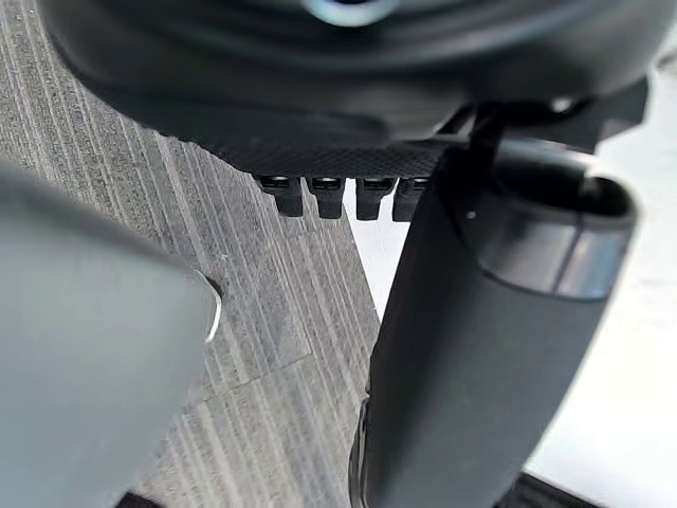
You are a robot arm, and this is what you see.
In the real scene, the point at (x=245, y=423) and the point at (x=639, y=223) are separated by 56.3 cm, point to point.
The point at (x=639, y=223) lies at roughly 23.8 cm from the camera.
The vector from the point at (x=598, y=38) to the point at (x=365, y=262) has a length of 59.0 cm.
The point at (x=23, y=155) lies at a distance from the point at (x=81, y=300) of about 44.9 cm.
